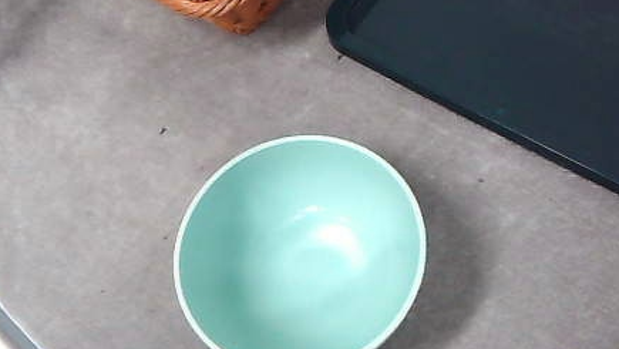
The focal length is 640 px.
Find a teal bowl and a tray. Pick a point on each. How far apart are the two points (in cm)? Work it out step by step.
Teal bowl: pixel (300, 255), depth ~ 35.3 cm
Tray: pixel (528, 13), depth ~ 36.6 cm
Gap across the image ~ 18.9 cm
Depth gap = 36.6 - 35.3 = 1.3 cm
Distance = sqrt(gap across the image**2 + depth gap**2) = sqrt(18.9**2 + 1.3**2) = 18.9 cm
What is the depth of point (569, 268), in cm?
31.0
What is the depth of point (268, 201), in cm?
34.9
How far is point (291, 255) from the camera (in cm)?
35.5
